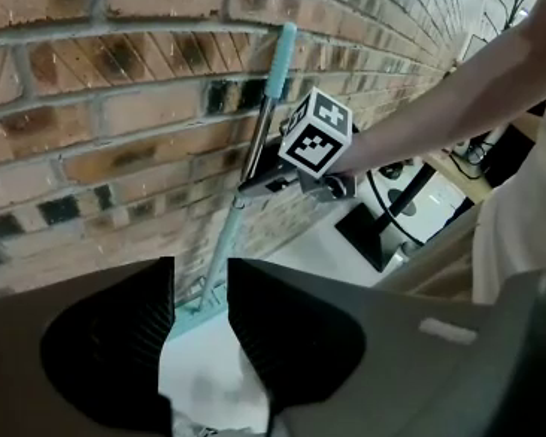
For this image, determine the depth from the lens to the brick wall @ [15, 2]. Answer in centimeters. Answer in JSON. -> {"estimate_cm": 3.5}
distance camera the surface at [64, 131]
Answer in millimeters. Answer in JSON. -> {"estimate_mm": 138}
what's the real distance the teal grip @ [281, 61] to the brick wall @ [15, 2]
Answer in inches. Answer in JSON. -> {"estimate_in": 11.2}
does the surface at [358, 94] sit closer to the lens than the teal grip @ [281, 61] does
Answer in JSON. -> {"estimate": false}
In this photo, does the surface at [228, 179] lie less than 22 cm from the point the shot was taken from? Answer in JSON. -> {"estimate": false}
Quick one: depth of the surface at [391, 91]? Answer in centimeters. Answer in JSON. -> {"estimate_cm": 79.3}
